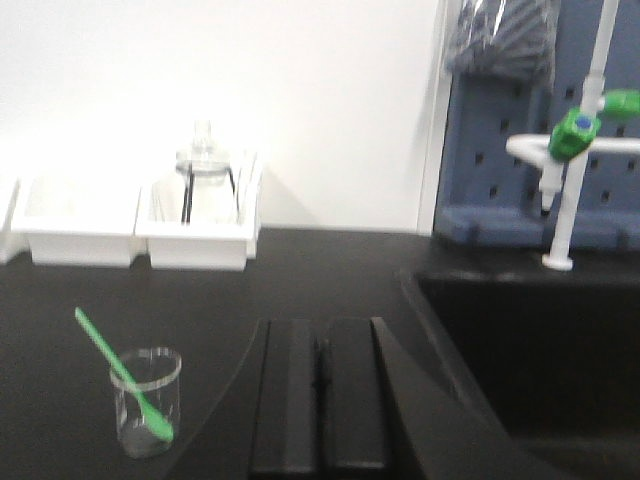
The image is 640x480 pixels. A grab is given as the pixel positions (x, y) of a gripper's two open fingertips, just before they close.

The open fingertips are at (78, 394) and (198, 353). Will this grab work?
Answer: Yes

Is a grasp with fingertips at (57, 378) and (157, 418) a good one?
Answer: No

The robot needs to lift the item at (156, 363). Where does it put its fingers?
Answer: [[96, 393], [178, 352]]

